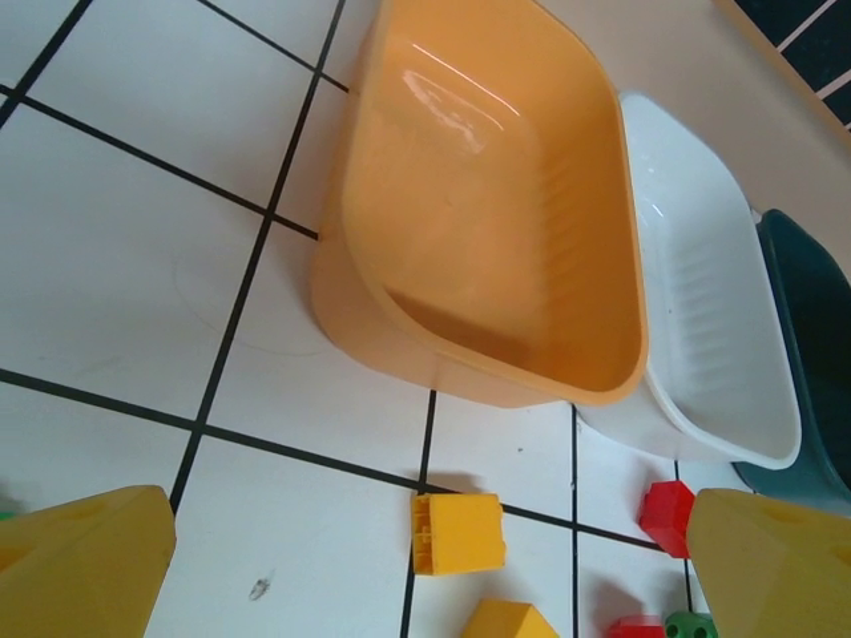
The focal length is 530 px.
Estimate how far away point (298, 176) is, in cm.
25.5
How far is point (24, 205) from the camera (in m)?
0.183
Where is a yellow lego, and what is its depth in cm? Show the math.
Pixel: (456, 528)
Endpoints: (412, 534), (501, 534)
Size in the image = 501 - 412 = 89 px
Actual size ≈ 4.0 cm
Distance from the camera = focal length · actual size / size in the image = 530 · 4.0 / 89 = 23.8 cm
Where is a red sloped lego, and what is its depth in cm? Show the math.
Pixel: (666, 505)
Endpoints: (662, 548), (669, 482)
Size in the image = √((669 - 662)² + (548 - 482)²) = 66 px
Actual size ≈ 3.8 cm
Distance from the camera = focal length · actual size / size in the image = 530 · 3.8 / 66 = 30.5 cm
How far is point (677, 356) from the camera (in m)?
0.395
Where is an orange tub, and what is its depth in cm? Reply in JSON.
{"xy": [476, 269], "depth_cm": 29.7}
